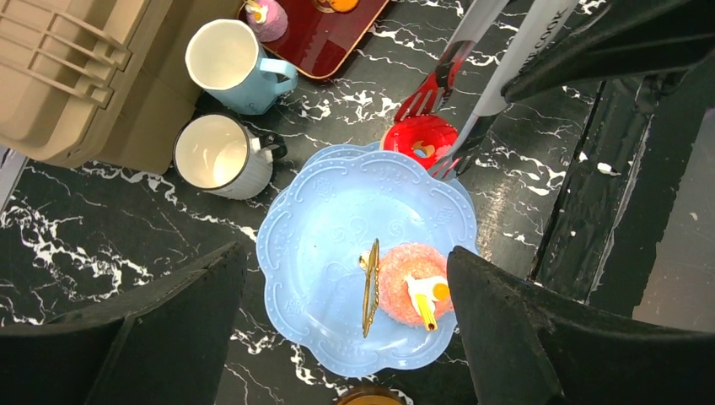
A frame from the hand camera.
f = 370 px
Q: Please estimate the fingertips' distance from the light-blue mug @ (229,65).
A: ~332 millimeters
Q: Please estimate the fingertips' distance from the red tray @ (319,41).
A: ~428 millimeters
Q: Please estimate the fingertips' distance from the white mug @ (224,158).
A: ~293 millimeters
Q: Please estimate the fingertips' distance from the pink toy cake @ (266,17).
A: ~436 millimeters
